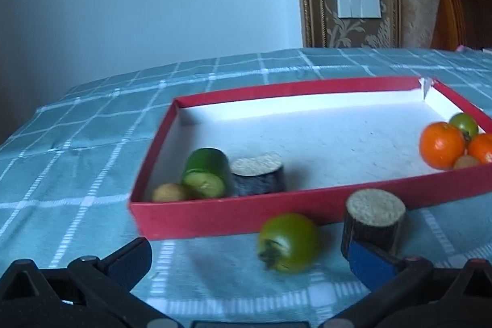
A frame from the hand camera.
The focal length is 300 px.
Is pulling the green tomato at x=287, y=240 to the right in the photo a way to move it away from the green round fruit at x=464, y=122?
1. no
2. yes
1
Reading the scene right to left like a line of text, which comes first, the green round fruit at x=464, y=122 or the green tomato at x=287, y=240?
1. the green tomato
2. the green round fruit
2
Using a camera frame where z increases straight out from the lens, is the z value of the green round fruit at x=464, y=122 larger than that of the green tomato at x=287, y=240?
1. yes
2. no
1
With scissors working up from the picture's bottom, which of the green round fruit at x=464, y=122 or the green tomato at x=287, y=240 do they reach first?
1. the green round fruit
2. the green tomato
2
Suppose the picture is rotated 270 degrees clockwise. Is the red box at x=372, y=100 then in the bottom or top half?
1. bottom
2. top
2
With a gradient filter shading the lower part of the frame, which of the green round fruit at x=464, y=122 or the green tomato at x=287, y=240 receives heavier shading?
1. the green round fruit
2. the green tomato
2
